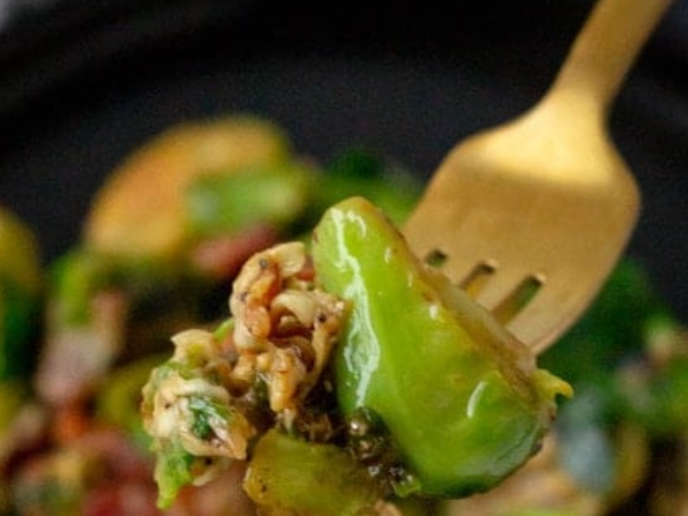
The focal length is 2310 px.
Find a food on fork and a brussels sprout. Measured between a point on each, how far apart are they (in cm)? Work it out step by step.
Food on fork: at (348, 395), depth ≈ 26.8 cm
Brussels sprout: at (427, 359), depth ≈ 26.2 cm
Gap across the image ≈ 1.0 cm
Depth gap = 26.8 - 26.2 = 0.6 cm
Total distance = sqrt(gap across the image^2 + depth gap^2) = sqrt(1.0^2 + 0.6^2) = 1.2 cm
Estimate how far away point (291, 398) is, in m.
0.26
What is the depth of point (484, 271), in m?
0.32
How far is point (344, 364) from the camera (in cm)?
26.7
